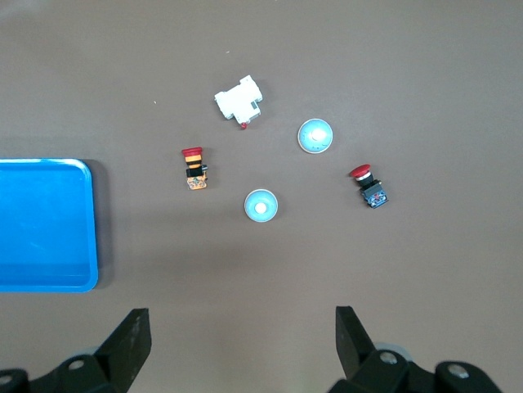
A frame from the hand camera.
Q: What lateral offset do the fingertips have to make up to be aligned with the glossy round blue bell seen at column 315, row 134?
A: Best guess: 10.6 centimetres to the right.
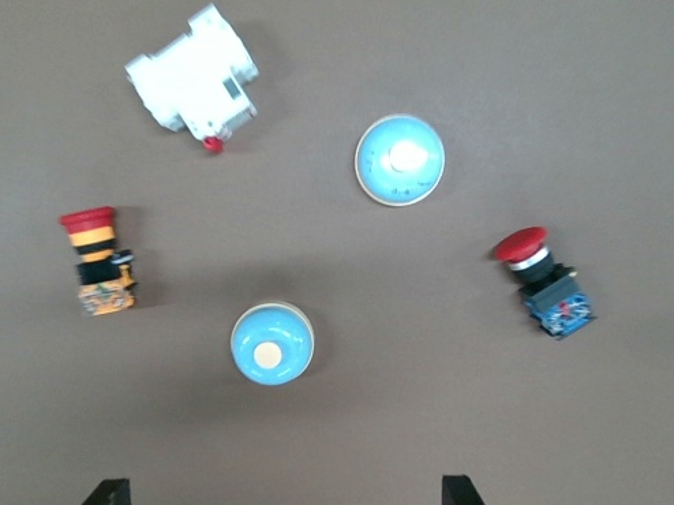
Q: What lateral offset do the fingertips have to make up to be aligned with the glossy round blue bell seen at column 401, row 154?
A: Best guess: 6.6 centimetres to the right.
